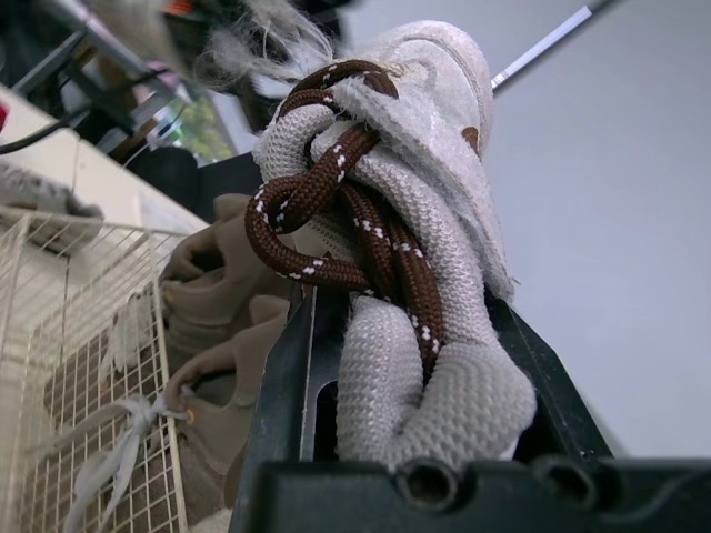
Input: is the camera less than 370 millimetres away from the surface at x=118, y=448
Answer in JSON.
Output: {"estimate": true}
Input: So how far is the surface at x=223, y=272 from the surface at x=347, y=91 in mm? A rough figure will do. Answer in JSON.
Output: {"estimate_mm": 227}
Input: What distance is the surface at x=357, y=88 from the camera at in mm? A rough figure will do. Answer in JSON.
Output: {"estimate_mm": 75}
Input: I need the actual distance from the surface at x=357, y=88 to the surface at x=402, y=331, not the on-screen one. I need it in mm. A rough figure will do. Answer in JSON.
Output: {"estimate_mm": 43}
Input: How far away from the viewer does the surface at x=344, y=69 sit in mm? A rough figure will do. Answer in JSON.
Output: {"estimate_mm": 84}
Input: What's the camera depth reading for the surface at x=347, y=91 in mm? A rough figure will do. Answer in JSON.
Output: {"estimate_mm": 75}
Input: How far into the scene is the surface at x=402, y=331, counting from the camera in mm? A rough figure will do. Answer in JSON.
Output: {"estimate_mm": 60}
Input: Find the distance between the surface at x=300, y=132 and the camera. I need it in mm. A rough figure will do. Answer in JSON.
Output: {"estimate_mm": 75}
